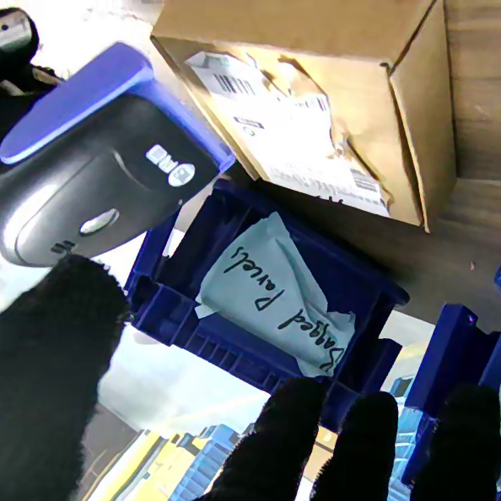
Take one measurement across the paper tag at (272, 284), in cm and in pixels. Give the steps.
Actual span: about 12.4 cm
Edge pixels: (221, 256), (354, 329)
Span in pixels = sqrt((354 - 221)^2 + (329 - 256)^2) = 152 px
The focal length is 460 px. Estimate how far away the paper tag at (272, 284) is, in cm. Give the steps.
Distance = focal length * actual span / span in pixels = 460 * 12.4 / 152 = 37.5 cm
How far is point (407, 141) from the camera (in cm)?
17.1
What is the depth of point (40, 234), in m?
0.166
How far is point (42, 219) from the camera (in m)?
0.162
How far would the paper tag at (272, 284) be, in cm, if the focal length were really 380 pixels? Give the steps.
Distance = focal length * actual span / span in pixels = 380 * 12.4 / 152 = 31.0 cm
